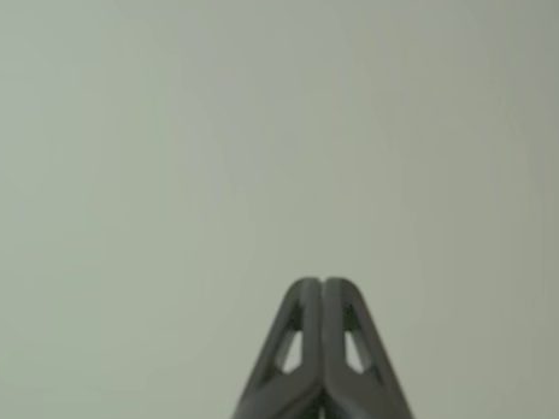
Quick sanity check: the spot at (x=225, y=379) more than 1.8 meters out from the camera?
no
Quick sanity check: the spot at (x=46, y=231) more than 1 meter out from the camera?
no
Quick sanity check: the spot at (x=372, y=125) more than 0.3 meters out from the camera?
yes
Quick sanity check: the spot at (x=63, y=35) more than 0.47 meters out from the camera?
yes
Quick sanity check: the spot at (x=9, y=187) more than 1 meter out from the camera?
no
